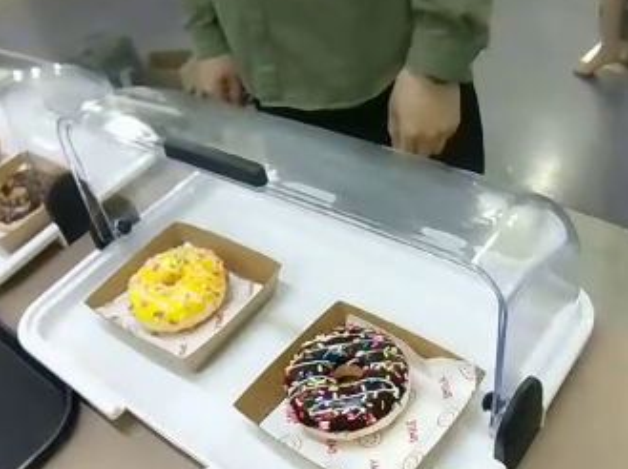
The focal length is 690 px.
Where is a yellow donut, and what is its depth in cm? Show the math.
Location: (178, 288)
Edge pixels: (130, 308), (224, 271)
Size in pixels = √((224 − 130)² + (308 − 271)²) = 101 px
Physical size ≈ 9.2 cm
Depth = focal length × physical size / size in pixels = 690 × 9.2 / 101 = 62.9 cm
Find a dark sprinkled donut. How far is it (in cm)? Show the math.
Location: (346, 376)
Edge pixels: (289, 399), (405, 360)
Size in pixels = √((405 − 289)² + (399 − 360)²) = 122 px
Physical size ≈ 9.0 cm
Depth = focal length × physical size / size in pixels = 690 × 9.0 / 122 = 50.9 cm
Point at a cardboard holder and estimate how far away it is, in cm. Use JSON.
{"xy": [245, 262], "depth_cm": 63.1}
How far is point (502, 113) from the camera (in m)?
2.298
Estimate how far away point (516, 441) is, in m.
0.435
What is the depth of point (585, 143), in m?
2.072
